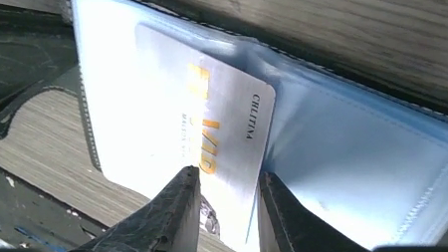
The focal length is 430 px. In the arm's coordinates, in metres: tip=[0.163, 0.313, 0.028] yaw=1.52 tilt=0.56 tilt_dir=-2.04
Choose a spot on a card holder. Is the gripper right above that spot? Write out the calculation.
Card holder: at (402, 163)
Where the gripper would land: (240, 164)
Error right in the image ≈ 0.052 m
Error up in the image ≈ 0.023 m
Image right, in the arm's axes = (cos(yaw), sin(yaw)) = (cos(1.52), sin(1.52)) = (0.051, 0.999)
Image up, in the arm's axes = (-sin(yaw), cos(yaw)) = (-0.999, 0.051)
Move = error right × image right + error up × image up = 0.052 × (0.051, 0.999) + 0.023 × (-0.999, 0.051) = (-0.020, 0.053) m
New position = tip + move = (0.163, 0.313) + (-0.020, 0.053) = (0.143, 0.366) m
Length of the move = √((-0.020)² + 0.053²) = 0.057 m
Lined up (within 0.02 m)? 0.057 ≥ 0.02, so no
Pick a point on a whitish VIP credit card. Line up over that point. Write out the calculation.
Whitish VIP credit card: at (197, 115)
Where the gripper would land: (240, 164)
Error right in the image ≈ -0.018 m
Error up in the image ≈ 0.016 m
Image right, in the arm's axes = (cos(yaw), sin(yaw)) = (cos(1.52), sin(1.52)) = (0.051, 0.999)
Image up, in the arm's axes = (-sin(yaw), cos(yaw)) = (-0.999, 0.051)
Move = error right × image right + error up × image up = -0.018 × (0.051, 0.999) + 0.016 × (-0.999, 0.051) = (-0.017, -0.017) m
New position = tip + move = (0.163, 0.313) + (-0.017, -0.017) = (0.146, 0.296) m
Length of the move = √((-0.017)² + (-0.017)²) = 0.024 m
Already lined up (within 0.02 m)? 0.024 ≥ 0.02, so no
